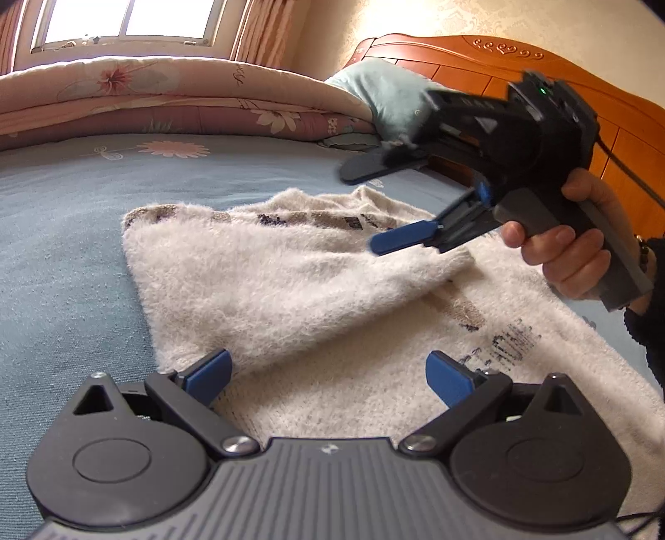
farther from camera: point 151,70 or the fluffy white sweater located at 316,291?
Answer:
Point 151,70
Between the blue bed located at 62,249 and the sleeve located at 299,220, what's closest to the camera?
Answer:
The blue bed
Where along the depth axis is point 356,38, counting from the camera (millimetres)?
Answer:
1471 millimetres
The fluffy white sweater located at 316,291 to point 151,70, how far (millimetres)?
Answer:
710 millimetres
